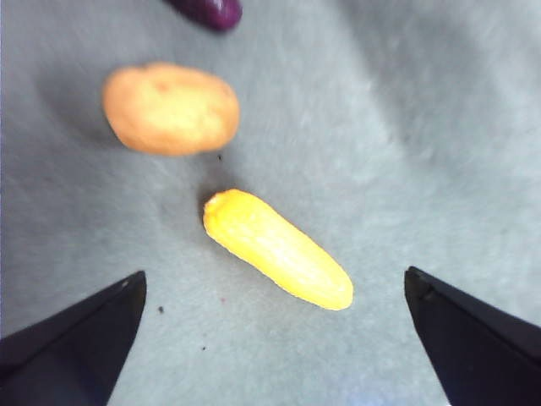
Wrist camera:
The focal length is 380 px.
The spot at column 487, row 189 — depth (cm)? 45.7 centimeters
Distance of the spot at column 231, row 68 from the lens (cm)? 33.9 centimeters
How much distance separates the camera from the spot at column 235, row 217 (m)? 0.255 meters
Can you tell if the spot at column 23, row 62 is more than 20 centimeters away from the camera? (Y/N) Y
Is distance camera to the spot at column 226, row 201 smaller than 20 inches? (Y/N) Y
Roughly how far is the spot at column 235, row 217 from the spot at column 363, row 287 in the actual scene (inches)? 5.8 inches
